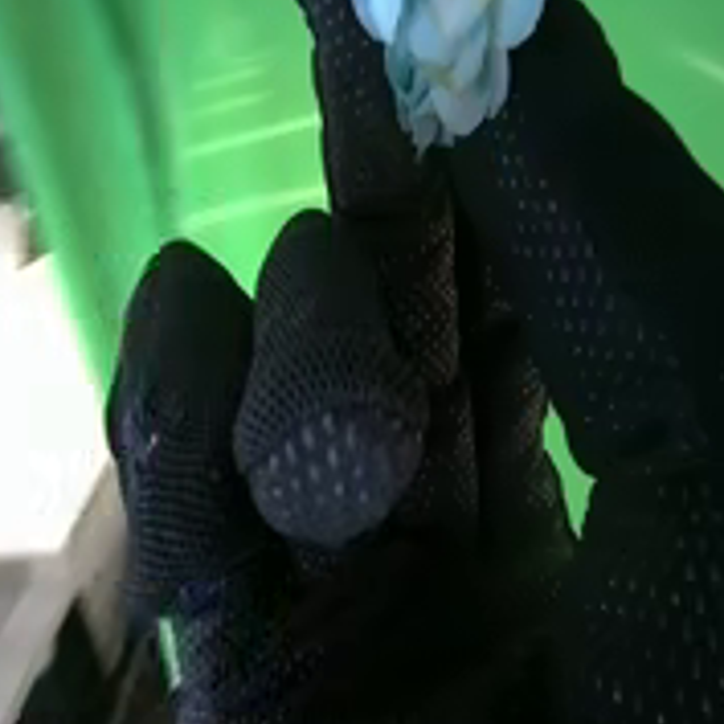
Measured from the camera, the surface at (6, 484) is 2.91 m away.
The straight-line distance between the surface at (222, 22) and the surface at (284, 132) is 0.14 m.
Along the camera's viewing axis, the surface at (79, 464) is 3.24 m out.
Taking depth into account, the surface at (6, 484) and the surface at (92, 484) are 0.52 m apart.
From where the picture was taken, the surface at (222, 22) is about 0.75 m away.
The surface at (685, 55) has a depth from the camera of 0.66 m.
